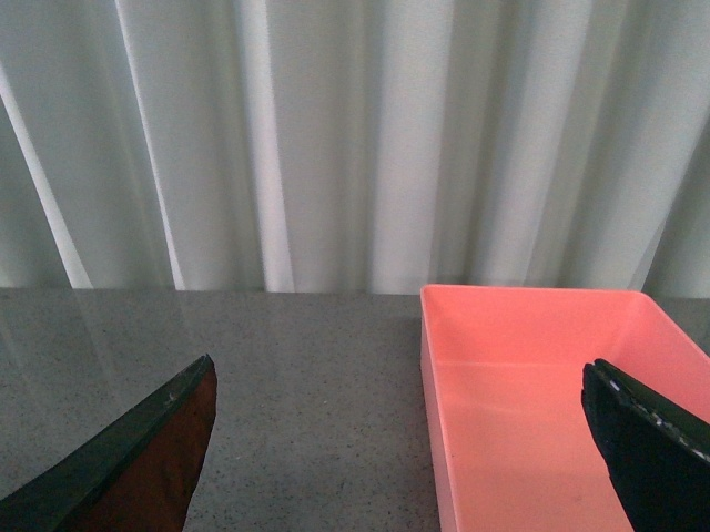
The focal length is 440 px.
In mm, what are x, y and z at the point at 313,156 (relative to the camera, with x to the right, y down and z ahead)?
(-55, -149, 575)

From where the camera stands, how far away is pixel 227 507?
1.231 ft

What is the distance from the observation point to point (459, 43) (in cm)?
50.9

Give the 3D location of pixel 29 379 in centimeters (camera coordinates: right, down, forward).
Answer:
(-37.9, 12.6, 50.9)

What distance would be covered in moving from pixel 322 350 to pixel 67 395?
291 mm

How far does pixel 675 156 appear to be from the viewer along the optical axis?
1.772 ft

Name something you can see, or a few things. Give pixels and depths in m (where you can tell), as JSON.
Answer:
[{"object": "pink bin", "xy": [533, 388]}, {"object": "desktop", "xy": [312, 388], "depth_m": 0.499}]

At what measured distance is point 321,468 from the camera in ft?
1.341

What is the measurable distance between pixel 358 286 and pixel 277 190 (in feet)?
0.699

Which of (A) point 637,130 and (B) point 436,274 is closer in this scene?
(A) point 637,130

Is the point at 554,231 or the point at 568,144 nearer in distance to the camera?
the point at 568,144

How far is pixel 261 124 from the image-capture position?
21.58 inches

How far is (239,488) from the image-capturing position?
391 millimetres

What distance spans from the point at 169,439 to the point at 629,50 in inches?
25.54

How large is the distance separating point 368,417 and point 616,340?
0.301m

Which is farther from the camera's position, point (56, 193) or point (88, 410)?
point (56, 193)

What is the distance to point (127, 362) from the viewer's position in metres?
0.533

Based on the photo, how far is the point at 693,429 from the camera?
2.91 inches
